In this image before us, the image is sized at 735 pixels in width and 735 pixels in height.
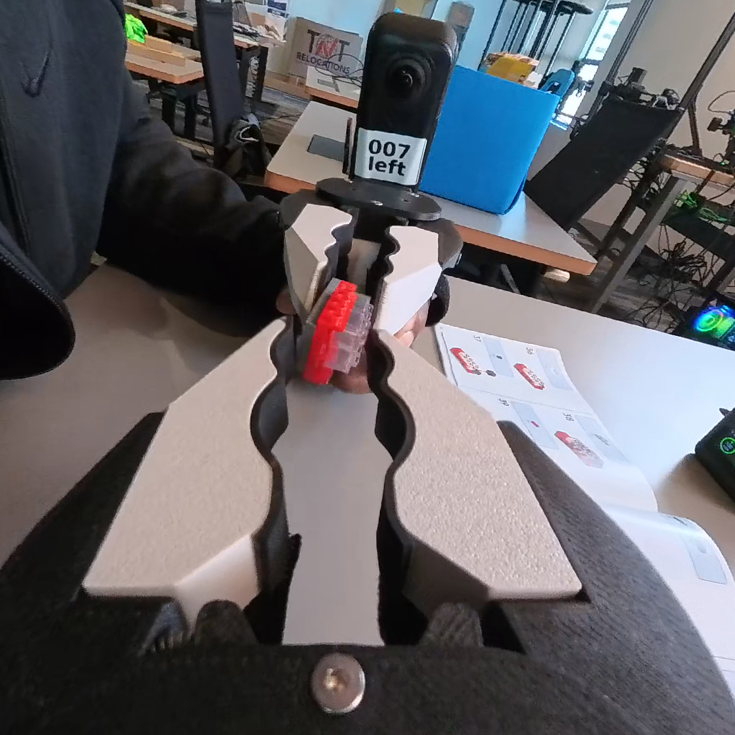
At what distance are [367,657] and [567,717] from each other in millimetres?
22

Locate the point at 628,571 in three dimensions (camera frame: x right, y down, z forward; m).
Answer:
(0.038, 0.030, 0.070)

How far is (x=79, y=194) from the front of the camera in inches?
11.02

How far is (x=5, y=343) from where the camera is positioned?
9.35 inches

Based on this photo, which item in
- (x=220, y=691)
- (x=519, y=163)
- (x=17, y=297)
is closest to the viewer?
(x=220, y=691)

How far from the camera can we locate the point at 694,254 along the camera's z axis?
110.73 inches

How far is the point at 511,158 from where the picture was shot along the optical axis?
1066mm

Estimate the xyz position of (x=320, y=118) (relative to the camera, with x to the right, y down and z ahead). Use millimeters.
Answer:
(-169, -869, 1591)

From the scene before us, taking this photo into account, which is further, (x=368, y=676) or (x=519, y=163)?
(x=519, y=163)

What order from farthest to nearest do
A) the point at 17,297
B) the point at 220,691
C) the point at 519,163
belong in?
the point at 519,163, the point at 17,297, the point at 220,691

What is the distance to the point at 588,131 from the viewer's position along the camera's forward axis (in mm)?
1493

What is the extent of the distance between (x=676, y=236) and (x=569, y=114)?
2.559 metres

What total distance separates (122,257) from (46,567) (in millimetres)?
353

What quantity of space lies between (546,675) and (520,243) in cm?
105.8

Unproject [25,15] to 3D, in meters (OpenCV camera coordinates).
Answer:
(-0.157, -0.162, 0.201)

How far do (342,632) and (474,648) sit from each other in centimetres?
16.1

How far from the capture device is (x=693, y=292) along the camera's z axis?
2.598 metres

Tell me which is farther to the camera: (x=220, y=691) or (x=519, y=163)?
(x=519, y=163)

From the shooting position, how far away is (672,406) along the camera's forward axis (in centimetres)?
44.9

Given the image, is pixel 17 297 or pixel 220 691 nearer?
pixel 220 691

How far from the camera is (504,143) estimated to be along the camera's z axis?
104.8cm

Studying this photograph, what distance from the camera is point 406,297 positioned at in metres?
0.178

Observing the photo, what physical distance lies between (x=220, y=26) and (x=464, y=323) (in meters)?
1.348
